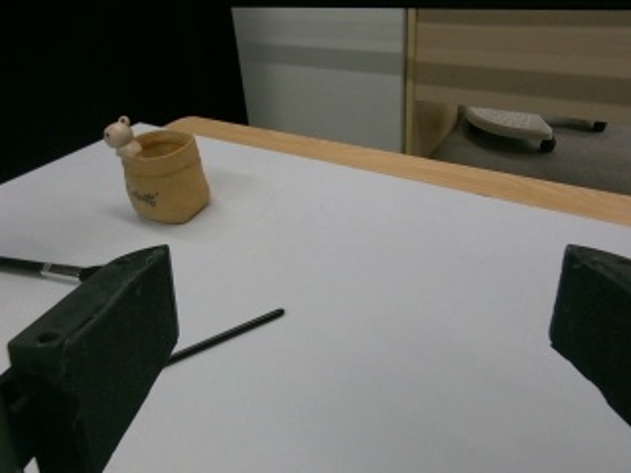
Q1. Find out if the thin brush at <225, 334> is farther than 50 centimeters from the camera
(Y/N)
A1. N.

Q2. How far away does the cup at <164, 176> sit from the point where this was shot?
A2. The cup at <164, 176> has a depth from the camera of 41.6 centimeters.

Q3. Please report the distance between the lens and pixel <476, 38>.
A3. Along the camera's viewing axis, pixel <476, 38> is 132.2 centimeters out.

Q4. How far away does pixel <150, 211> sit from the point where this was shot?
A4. Looking through the camera, pixel <150, 211> is about 43.8 centimeters away.

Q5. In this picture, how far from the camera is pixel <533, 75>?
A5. From the lens, pixel <533, 75> is about 129.4 centimeters away.

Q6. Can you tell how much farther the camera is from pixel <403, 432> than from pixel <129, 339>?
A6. Compared with pixel <129, 339>, pixel <403, 432> is farther from the lens by 17.4 centimeters.

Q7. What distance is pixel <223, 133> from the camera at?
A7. From the viewpoint of this photo, pixel <223, 133> is 69.3 centimeters away.

